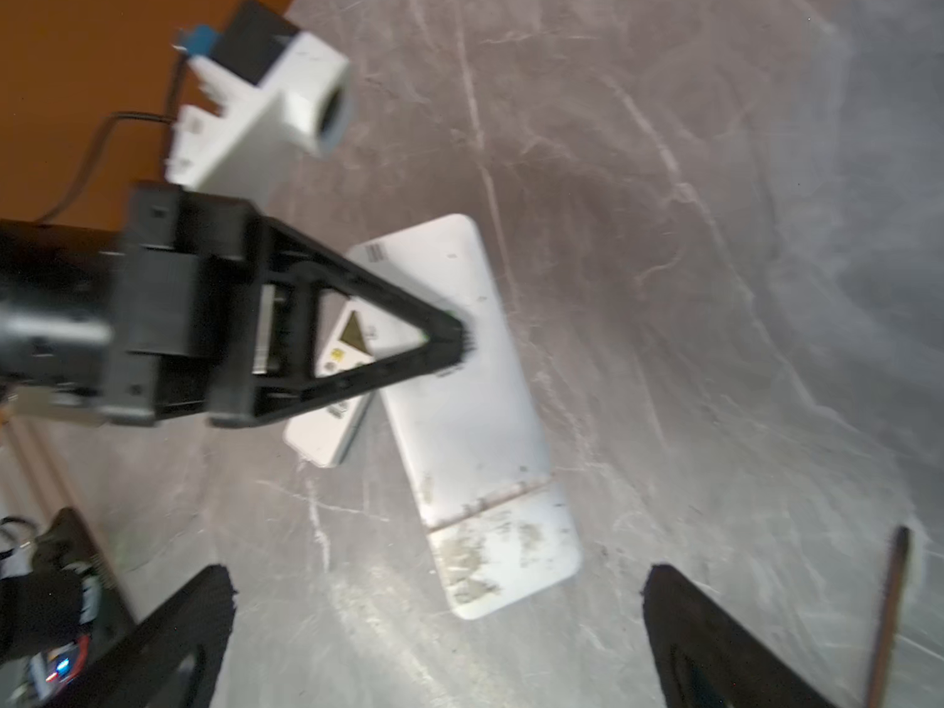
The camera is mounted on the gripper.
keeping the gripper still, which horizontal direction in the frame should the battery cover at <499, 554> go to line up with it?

left

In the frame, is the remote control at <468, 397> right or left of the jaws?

right

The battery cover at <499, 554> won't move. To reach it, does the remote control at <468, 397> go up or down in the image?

down

